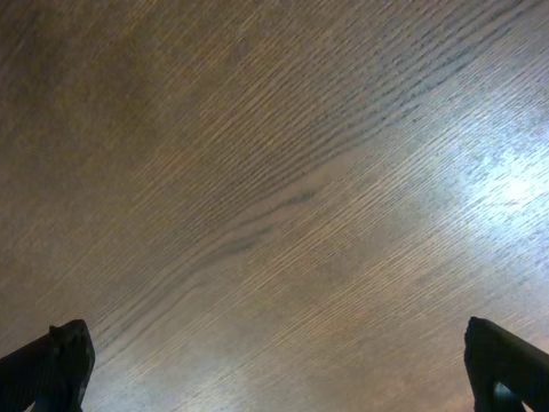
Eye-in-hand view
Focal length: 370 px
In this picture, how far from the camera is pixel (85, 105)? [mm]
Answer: 207 mm
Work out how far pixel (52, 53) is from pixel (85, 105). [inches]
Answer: 1.2 in
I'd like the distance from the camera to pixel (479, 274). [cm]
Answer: 25.7 cm
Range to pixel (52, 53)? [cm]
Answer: 19.5 cm
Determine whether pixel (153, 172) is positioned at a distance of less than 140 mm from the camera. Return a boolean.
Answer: false
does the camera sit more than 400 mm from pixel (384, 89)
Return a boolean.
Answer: false
